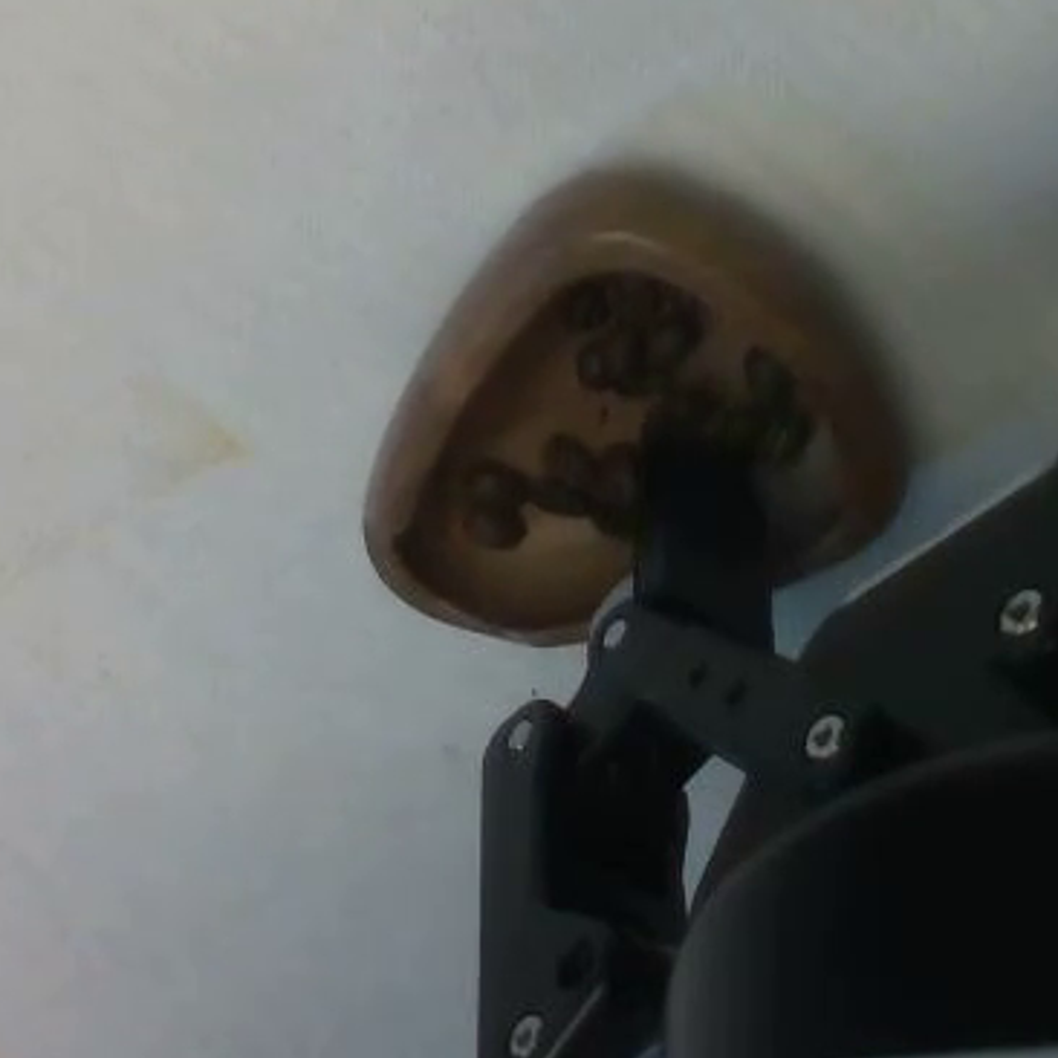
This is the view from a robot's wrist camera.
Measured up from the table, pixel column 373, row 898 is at 0.0 centimetres.
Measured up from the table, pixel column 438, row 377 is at 2.5 centimetres.
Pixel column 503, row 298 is 2.5 centimetres above the table.
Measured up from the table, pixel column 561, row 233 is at 2.3 centimetres.
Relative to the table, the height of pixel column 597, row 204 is 1.9 centimetres.
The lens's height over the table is 25.2 centimetres.
